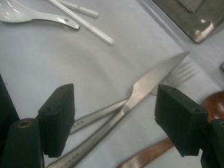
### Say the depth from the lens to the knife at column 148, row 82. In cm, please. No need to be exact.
~20 cm

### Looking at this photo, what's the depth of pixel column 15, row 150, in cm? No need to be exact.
~5 cm

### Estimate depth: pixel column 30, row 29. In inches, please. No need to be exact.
~8 in

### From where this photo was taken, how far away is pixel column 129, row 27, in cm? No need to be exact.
~24 cm

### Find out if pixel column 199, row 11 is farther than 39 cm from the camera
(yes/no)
no

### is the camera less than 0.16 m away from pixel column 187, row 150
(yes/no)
yes

